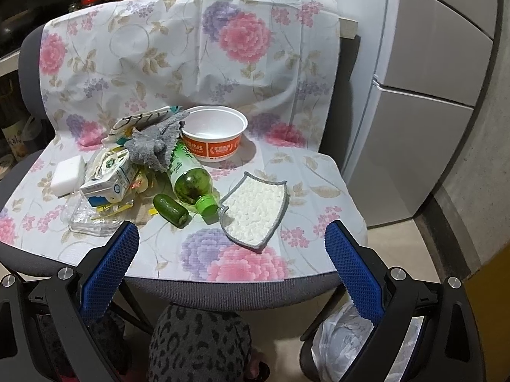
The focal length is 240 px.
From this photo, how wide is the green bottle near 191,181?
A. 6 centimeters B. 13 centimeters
A.
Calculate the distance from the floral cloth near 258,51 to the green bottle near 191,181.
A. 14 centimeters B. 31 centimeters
B.
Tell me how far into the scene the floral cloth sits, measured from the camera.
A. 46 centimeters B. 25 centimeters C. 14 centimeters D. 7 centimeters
A.
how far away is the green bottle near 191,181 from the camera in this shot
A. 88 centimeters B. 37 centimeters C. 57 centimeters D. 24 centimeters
B.
